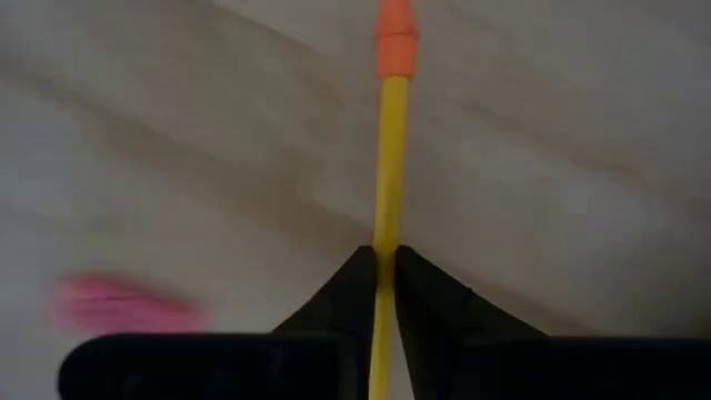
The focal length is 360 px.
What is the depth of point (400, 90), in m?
0.103
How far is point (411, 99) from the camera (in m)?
0.118
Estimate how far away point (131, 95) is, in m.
0.125
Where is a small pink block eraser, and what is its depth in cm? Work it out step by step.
Pixel: (104, 305)
Opposite edges: (58, 295), (199, 328)
Apparent span = sqrt((199 - 58)^2 + (328 - 295)^2) = 145 px
Physical span ≈ 5.8 cm
Distance = focal length * physical span / apparent span = 360 * 5.8 / 145 = 14.4 cm
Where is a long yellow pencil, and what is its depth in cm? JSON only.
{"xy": [396, 28], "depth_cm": 10.4}
